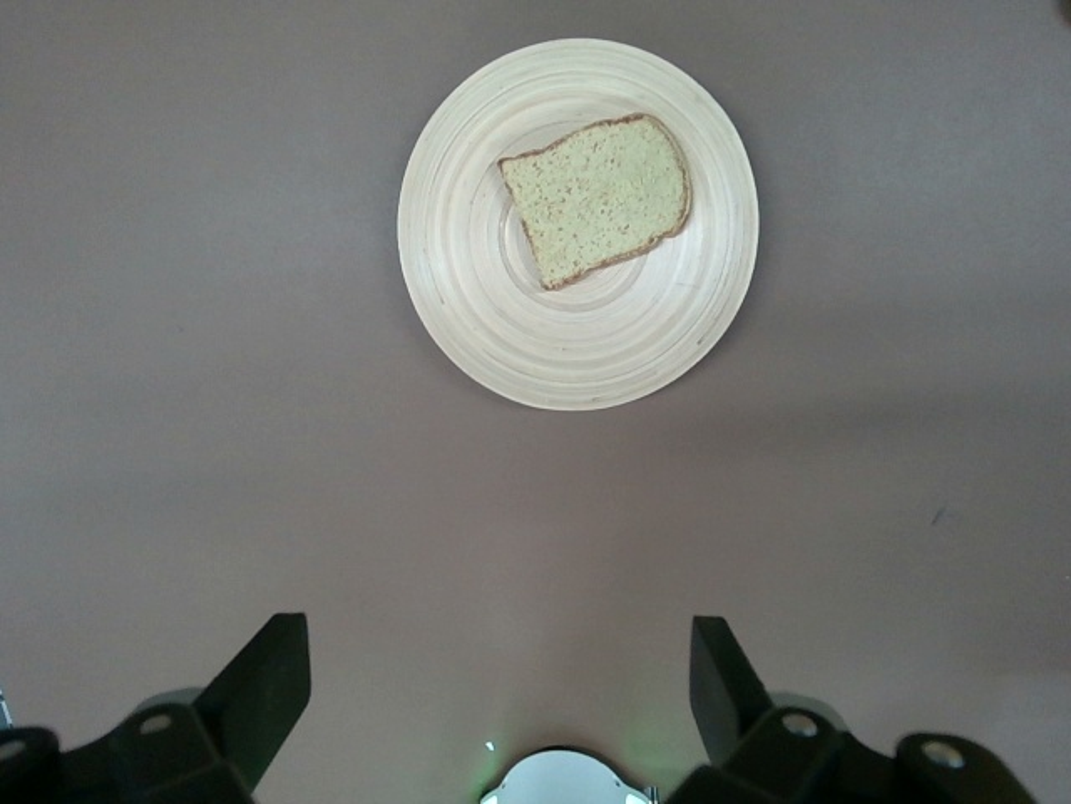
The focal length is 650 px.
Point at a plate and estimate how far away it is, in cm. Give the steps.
Pixel: (593, 344)
Edge pixels: (578, 39), (578, 409)
Size in pixels = 409 - 39 = 370 px
Actual size ≈ 30.1 cm
Distance = focal length · actual size / size in pixels = 650 · 30.1 / 370 = 52.9 cm
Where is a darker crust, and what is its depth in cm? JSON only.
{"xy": [638, 116], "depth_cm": 51.8}
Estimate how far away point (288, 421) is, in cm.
64.4
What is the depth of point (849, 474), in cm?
60.8
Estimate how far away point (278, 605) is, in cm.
69.4
